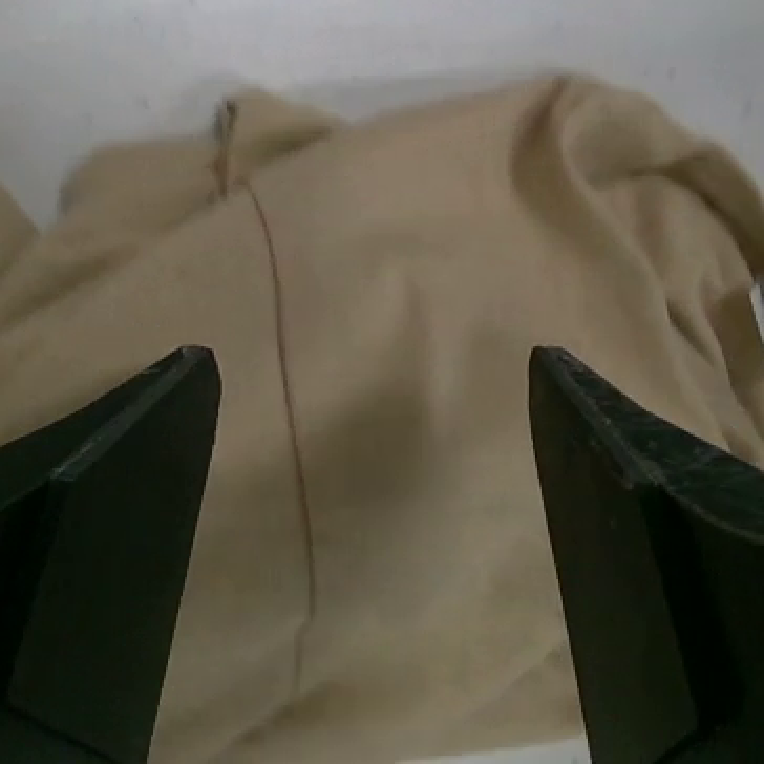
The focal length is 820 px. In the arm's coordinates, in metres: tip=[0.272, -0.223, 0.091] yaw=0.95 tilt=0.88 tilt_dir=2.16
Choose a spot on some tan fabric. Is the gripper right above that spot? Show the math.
Tan fabric: pixel (374, 271)
Going straight down, the gripper lands at: (307, 330)
Error right in the picture: about 0.018 m
Error up in the picture: about 0.012 m
Picture right, in the arm's axes = (cos(yaw), sin(yaw)) = (cos(0.95), sin(0.95)) = (0.582, 0.813)
Picture up, in the arm's axes = (-sin(yaw), cos(yaw)) = (-0.813, 0.582)
Move = error right * picture right + error up * picture up = 0.018 * (0.582, 0.813) + 0.012 * (-0.813, 0.582) = (0.001, 0.022) m
Goal = tip + move = (0.272, -0.223) + (0.001, 0.022) = (0.273, -0.201) m
Distance to move = sqrt(0.001^2 + 0.022^2) = 0.022 m
Lined up (within 0.02 m)? 0.022 >= 0.02, so no
